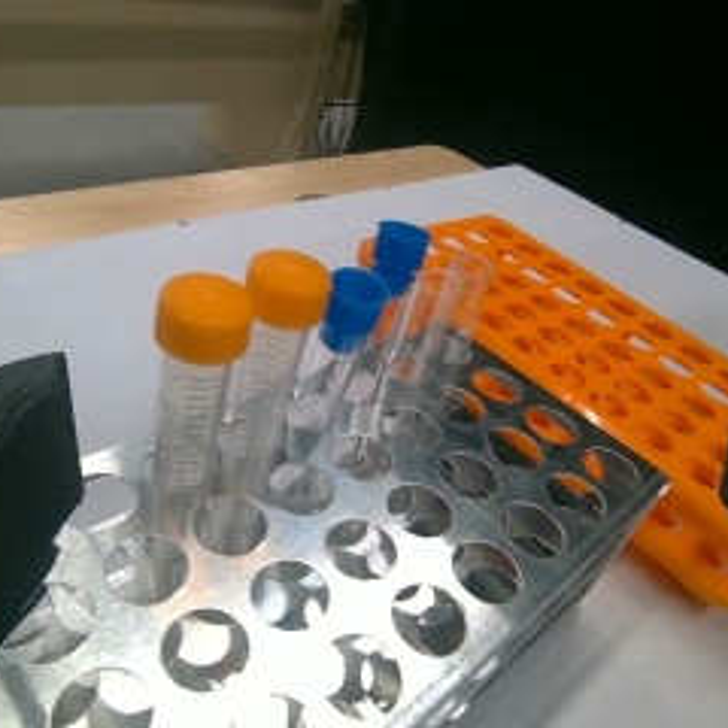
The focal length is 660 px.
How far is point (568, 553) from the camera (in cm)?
18.1
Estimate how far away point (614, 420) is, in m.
0.276
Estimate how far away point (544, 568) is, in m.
0.175
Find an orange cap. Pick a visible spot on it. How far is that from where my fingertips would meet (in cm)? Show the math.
Where the fingertips would meet: pixel (388, 375), depth ≈ 11.2 cm
Orange cap: pixel (204, 304), depth ≈ 13.8 cm
Ahead = object depth - fingertip depth = 13.8 - 11.2 = 2.6 cm
Right of the fingertips ≈ -3.6 cm
Down from the fingertips ≈ -1.4 cm
Straight-line distance = √(ahead² + right² + down²) = √(2.6² + (-3.6)² + (-1.4)²) = 4.7 cm
